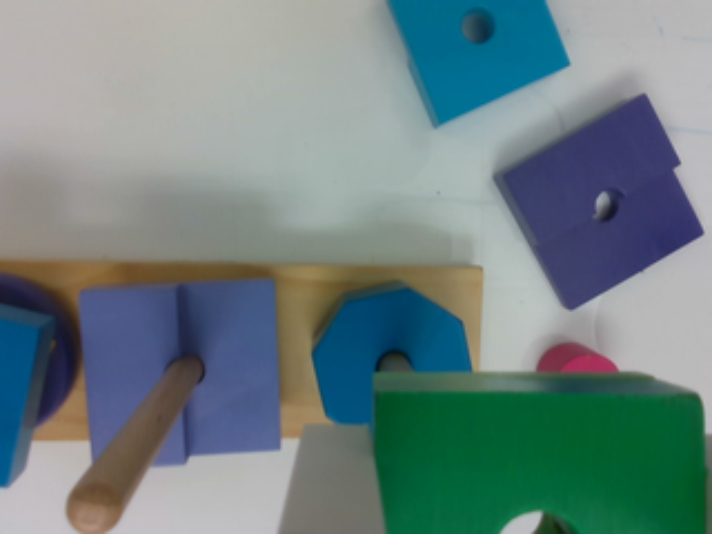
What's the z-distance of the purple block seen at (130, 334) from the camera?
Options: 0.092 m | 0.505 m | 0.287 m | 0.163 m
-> 0.287 m
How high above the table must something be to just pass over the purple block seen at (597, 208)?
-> 0.017 m
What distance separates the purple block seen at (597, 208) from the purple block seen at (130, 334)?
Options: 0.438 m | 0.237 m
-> 0.237 m
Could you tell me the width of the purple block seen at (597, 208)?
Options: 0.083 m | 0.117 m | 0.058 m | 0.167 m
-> 0.083 m
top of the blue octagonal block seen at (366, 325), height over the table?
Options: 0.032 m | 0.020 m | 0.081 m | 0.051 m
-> 0.051 m
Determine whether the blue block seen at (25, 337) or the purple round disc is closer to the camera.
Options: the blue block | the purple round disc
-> the blue block
